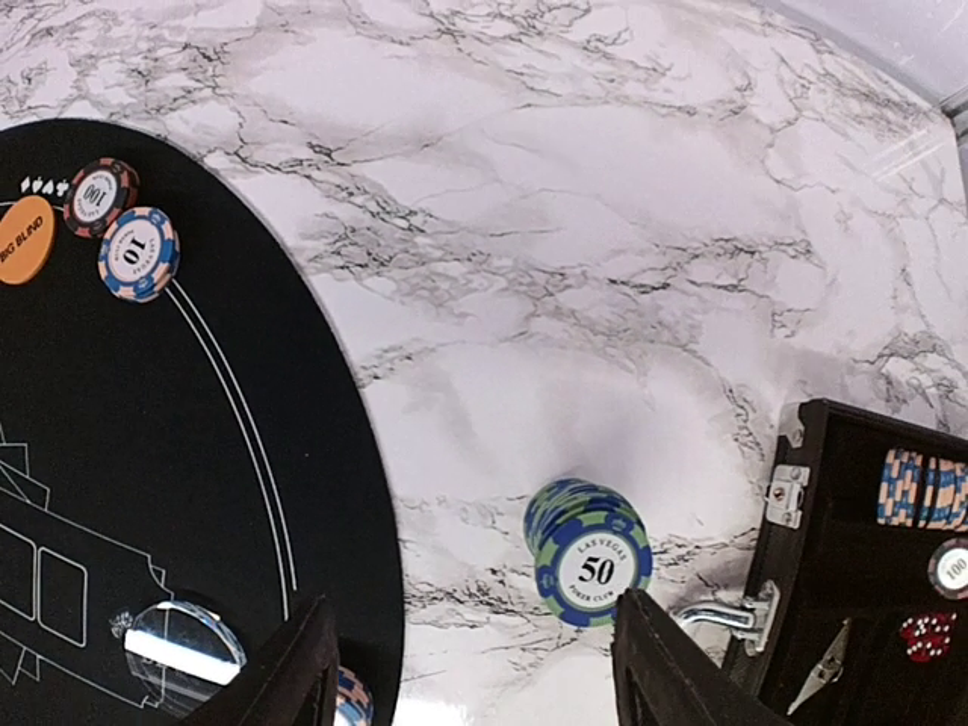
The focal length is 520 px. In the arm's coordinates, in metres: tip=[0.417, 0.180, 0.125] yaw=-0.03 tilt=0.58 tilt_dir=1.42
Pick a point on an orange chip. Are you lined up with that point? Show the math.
Orange chip: pixel (27, 220)
Where the gripper would land: (451, 520)
Offset right in the picture ≈ -0.224 m
Offset up in the picture ≈ 0.138 m
Picture right, in the arm's axes = (cos(yaw), sin(yaw)) = (cos(-0.03), sin(-0.03)) = (1.000, -0.030)
Picture up, in the arm's axes = (-sin(yaw), cos(yaw)) = (0.030, 1.000)
Move = offset right × picture right + offset up × picture up = -0.224 × (1.000, -0.030) + 0.138 × (0.030, 1.000) = (-0.220, 0.145) m
Goal = tip + move = (0.417, 0.180) + (-0.220, 0.145) = (0.197, 0.325) m
Length of the move = √((-0.220)² + 0.145²) = 0.263 m
Lined up (within 0.02 m)? 0.263 ≥ 0.02, so no
